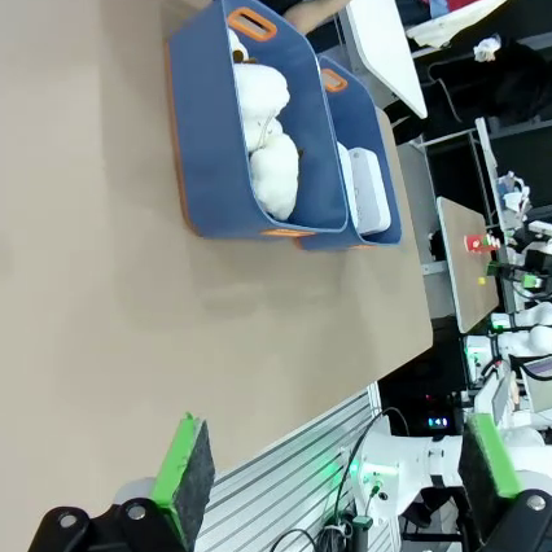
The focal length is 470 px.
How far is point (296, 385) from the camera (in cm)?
59.1
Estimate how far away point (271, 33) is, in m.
0.535
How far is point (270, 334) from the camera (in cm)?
56.1
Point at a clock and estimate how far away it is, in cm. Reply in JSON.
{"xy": [366, 195], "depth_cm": 71.3}
